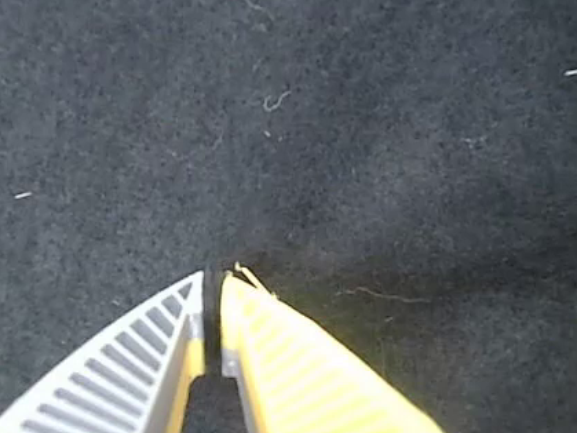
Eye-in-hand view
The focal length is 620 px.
Input: How long would a straight line from the spot at pixel x=117, y=224 to the spot at pixel x=0, y=277 be, in centimetres? Answer in JSON.
Output: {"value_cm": 2.7}
Input: Using depth, how far is the spot at pixel x=114, y=162 from the spot at pixel x=222, y=59, in centimetres? Answer in JSON.
Output: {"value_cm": 3.0}
Input: how far is it the spot at pixel x=519, y=94 to the spot at pixel x=360, y=334
[centimetres] Answer in JSON.
Output: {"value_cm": 5.8}
Input: What's the z-distance of the spot at pixel x=0, y=277 from the camera, in centimetres? Answer in JSON.
Output: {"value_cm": 12.6}
